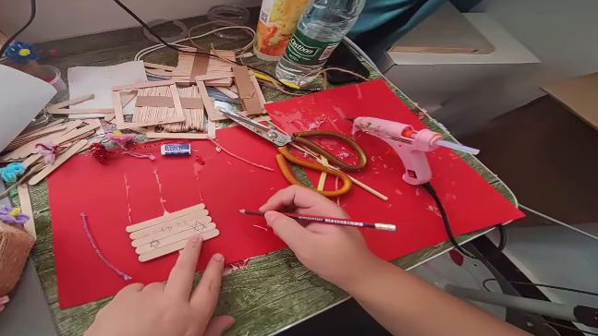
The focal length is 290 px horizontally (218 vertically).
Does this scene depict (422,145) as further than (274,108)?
No

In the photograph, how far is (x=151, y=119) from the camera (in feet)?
1.133

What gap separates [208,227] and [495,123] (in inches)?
32.70

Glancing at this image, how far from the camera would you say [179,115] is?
0.358 meters

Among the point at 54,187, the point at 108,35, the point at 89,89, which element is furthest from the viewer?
the point at 108,35

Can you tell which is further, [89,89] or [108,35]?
[108,35]

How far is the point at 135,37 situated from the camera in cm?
40.7

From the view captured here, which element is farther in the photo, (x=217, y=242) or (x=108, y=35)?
(x=108, y=35)

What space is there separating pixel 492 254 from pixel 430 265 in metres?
0.251

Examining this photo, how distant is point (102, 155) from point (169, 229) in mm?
143

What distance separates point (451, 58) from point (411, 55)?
0.095 meters

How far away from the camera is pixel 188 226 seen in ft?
1.068

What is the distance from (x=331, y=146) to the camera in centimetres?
43.4

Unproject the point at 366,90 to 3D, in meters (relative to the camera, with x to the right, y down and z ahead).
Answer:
(0.099, -0.162, 0.485)

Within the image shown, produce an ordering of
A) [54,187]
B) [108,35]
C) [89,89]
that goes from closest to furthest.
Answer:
[54,187]
[89,89]
[108,35]

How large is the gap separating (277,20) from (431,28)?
0.479 m

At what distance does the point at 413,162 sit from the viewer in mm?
415

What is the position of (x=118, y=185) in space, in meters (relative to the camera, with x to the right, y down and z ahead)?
(-0.216, 0.032, 0.318)

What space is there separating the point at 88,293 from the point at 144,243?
0.080 metres

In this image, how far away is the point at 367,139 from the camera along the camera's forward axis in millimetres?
445

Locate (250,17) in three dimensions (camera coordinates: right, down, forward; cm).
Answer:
(-8.1, -35.4, 47.6)

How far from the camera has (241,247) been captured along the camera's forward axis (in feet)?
1.130

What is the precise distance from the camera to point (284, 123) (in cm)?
42.1
